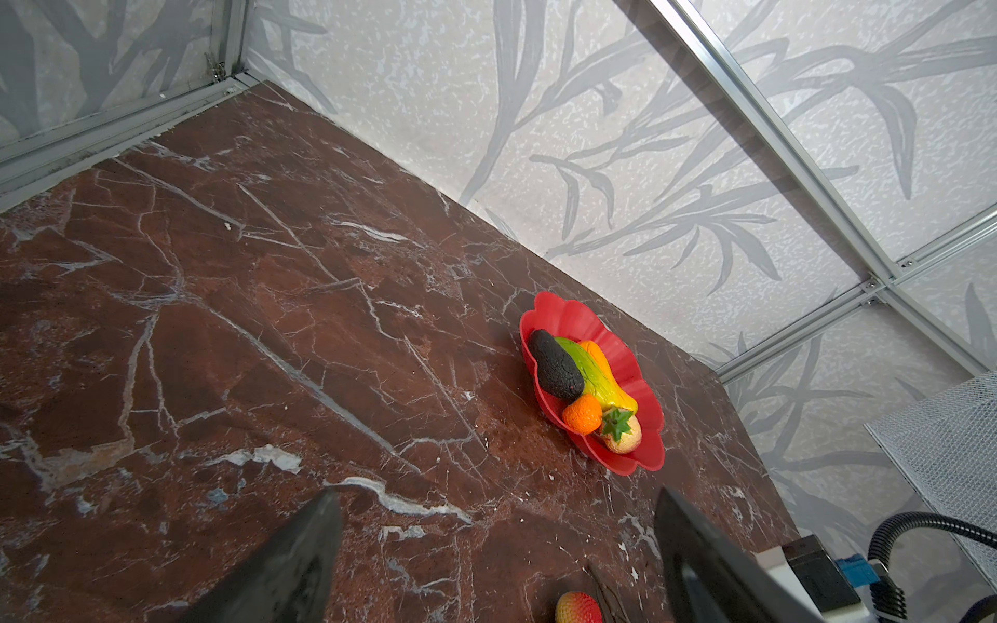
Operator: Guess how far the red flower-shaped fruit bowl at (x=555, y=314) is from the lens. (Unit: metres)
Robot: 0.527
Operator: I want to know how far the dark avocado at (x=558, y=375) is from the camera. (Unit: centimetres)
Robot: 43.4
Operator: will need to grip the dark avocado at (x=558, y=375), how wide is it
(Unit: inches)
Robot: 1.9
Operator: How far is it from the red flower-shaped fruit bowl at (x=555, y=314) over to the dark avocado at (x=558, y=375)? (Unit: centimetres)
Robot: 11.6
